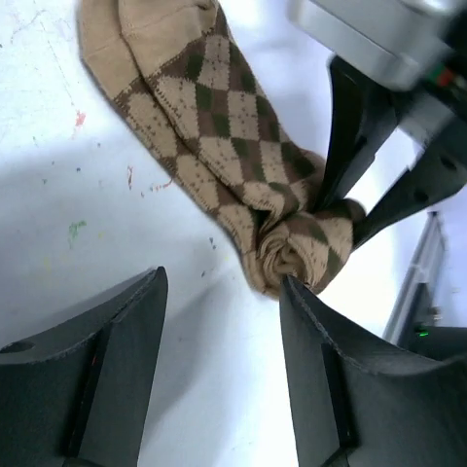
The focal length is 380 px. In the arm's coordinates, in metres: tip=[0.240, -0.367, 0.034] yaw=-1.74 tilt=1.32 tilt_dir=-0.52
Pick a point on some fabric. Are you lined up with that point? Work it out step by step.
Fabric: at (165, 60)
Spot straight below the gripper: (179, 285)
Gap right in the image ~ -0.029 m
Gap up in the image ~ 0.087 m
Image right, in the arm's axes = (cos(yaw), sin(yaw)) = (cos(-1.74), sin(-1.74)) = (-0.168, -0.986)
Image up, in the arm's axes = (-sin(yaw), cos(yaw)) = (0.986, -0.168)
Move = gap right * image right + gap up * image up = -0.029 * (-0.168, -0.986) + 0.087 * (0.986, -0.168) = (0.091, 0.014) m
Target = tip + move = (0.240, -0.367) + (0.091, 0.014) = (0.331, -0.353) m
Length of the move = sqrt(0.091**2 + 0.014**2) = 0.092 m
Lined up (within 0.02 m)? 0.092 >= 0.02, so no
